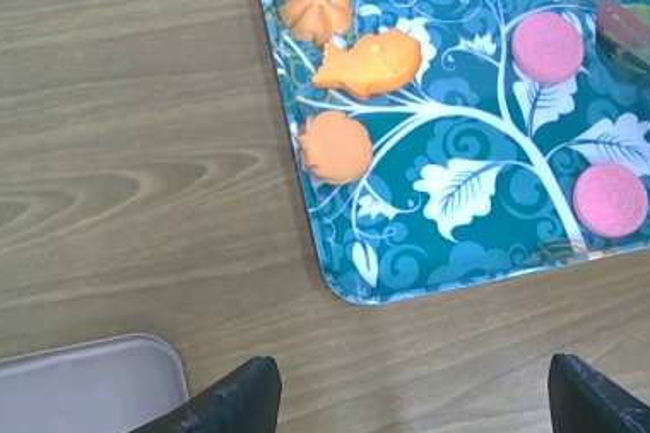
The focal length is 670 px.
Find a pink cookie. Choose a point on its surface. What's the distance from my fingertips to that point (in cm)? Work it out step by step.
Where the fingertips would meet: at (411, 372), depth: about 14.9 cm
Pink cookie: at (546, 47), depth: about 39.7 cm
Forward = object depth - fingertip depth = 39.7 - 14.9 = 24.8 cm
Right of the fingertips: about 7.7 cm
Down from the fingertips: about -16.4 cm
Straight-line distance = sqrt(forward^2 + right^2 + down^2) = sqrt(24.8^2 + 7.7^2 + (-16.4)^2) = 30.7 cm
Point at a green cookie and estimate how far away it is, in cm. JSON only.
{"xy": [644, 24], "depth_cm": 37.9}
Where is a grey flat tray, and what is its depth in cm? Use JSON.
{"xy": [21, 409], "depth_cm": 31.4}
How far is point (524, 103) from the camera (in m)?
0.390
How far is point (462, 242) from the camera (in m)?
0.366
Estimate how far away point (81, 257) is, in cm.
33.6
